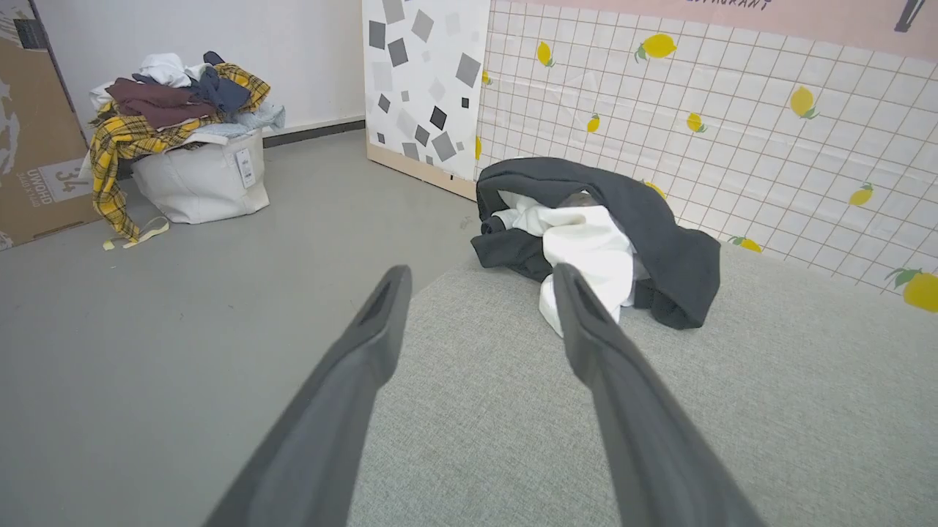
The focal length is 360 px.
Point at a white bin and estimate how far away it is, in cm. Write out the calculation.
Location: (198, 180)
Edges: (196, 149), (212, 220)
Apparent size = sqrt((212 - 196)^2 + (220 - 149)^2) = 73 px
True size: about 22.5 cm
Depth = focal length * true size / apparent size = 360 * 22.5 / 73 = 111.0 cm
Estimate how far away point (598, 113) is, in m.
0.968
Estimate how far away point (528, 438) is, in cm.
22.7
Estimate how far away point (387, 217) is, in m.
1.249
